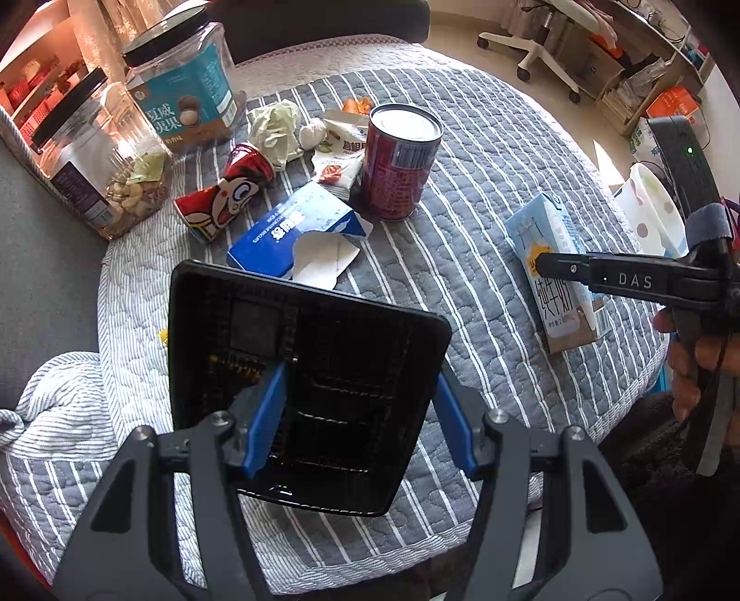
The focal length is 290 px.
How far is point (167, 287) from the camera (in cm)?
20.7
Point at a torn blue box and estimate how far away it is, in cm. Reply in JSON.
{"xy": [263, 251], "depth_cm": 19.8}
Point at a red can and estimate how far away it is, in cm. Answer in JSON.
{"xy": [404, 136], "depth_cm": 16.0}
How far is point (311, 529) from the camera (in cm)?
15.1
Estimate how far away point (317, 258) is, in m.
0.21
